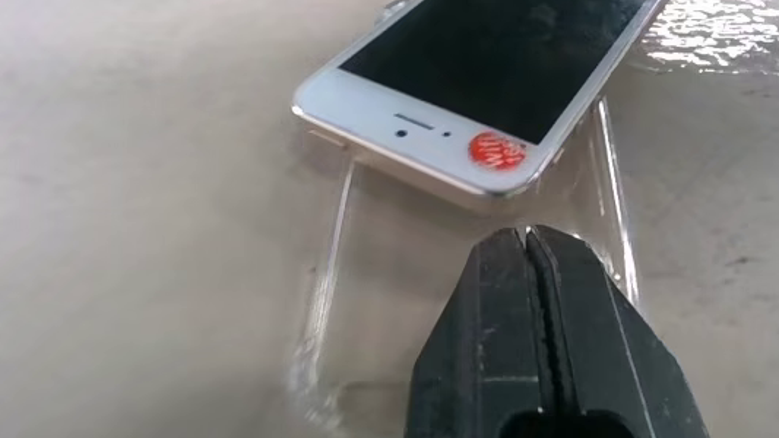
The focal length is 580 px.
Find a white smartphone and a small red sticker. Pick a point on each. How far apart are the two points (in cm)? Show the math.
White smartphone: at (462, 94), depth ≈ 12.4 cm
Small red sticker: at (494, 152), depth ≈ 11.1 cm
Offset in the image plane ≈ 1.5 cm
Depth offset = 12.4 - 11.1 = 1.3 cm
Straight-line distance = √(offset in the image plane² + depth offset²) = √(1.5² + 1.3²) = 2.0 cm
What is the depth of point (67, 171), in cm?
12.6
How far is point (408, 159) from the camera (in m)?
0.110
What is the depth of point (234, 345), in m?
0.101
